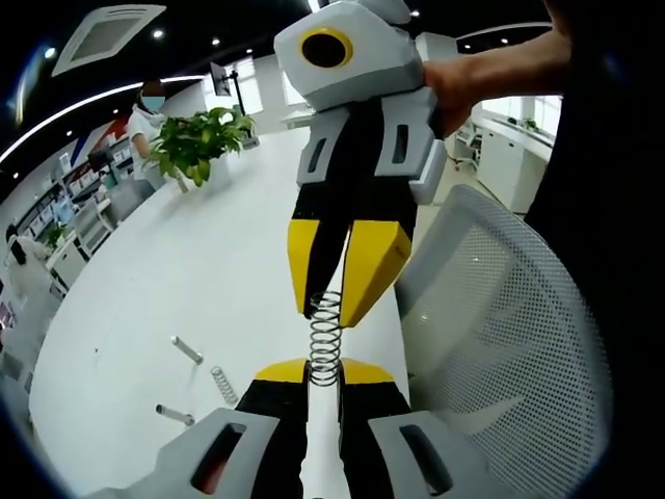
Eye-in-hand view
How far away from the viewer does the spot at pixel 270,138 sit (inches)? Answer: Maybe 54.7 in.
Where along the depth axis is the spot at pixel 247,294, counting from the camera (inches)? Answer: 12.9 in from the camera.
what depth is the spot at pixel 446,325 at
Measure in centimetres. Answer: It's 23.2 cm away.
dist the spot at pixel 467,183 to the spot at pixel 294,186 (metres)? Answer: Straight line: 2.464 m.
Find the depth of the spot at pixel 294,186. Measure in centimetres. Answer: Somewhere near 60.8 cm.
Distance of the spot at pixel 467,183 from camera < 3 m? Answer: yes
